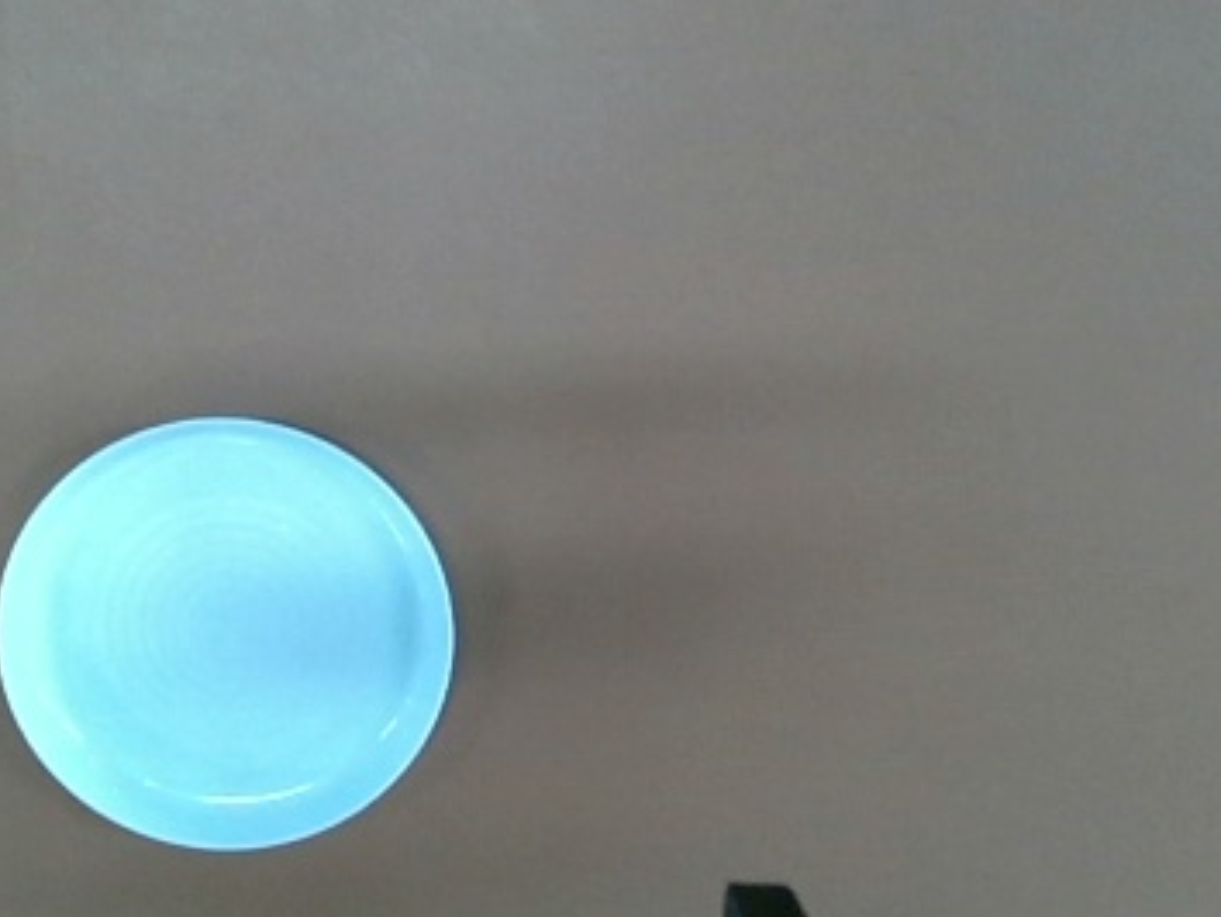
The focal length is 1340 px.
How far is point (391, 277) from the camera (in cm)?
53.6
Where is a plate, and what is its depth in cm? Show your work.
Pixel: (222, 601)
Edge pixels: (225, 418), (225, 849)
Apparent size = 849 - 418 = 431 px
Physical size ~ 18.3 cm
Depth = focal length * physical size / apparent size = 1340 * 18.3 / 431 = 56.9 cm
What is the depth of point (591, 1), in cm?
51.9
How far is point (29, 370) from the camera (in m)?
0.54
